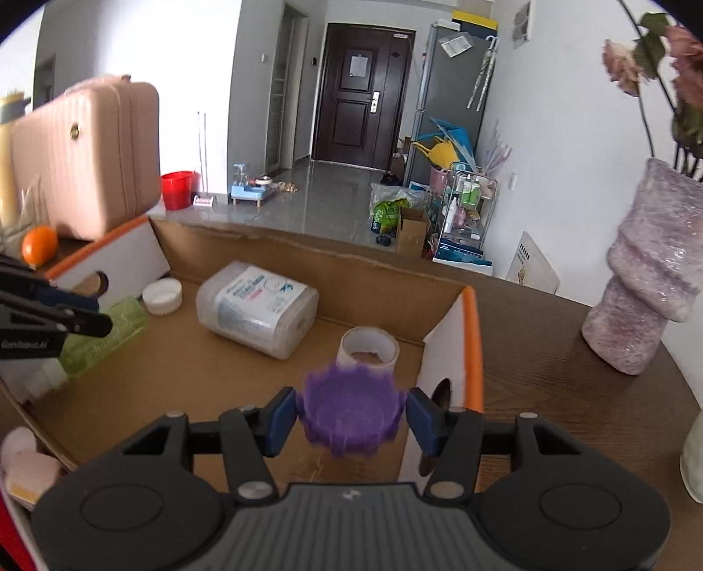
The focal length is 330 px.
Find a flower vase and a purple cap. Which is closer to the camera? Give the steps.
Flower vase: pixel (631, 306), depth ≈ 26.7 cm
Purple cap: pixel (350, 411), depth ≈ 13.3 cm
Compare the depths: 13.3 < 26.7
Closer to the camera: purple cap
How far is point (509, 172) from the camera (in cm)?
145.9
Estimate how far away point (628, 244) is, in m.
0.257
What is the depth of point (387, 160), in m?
4.139
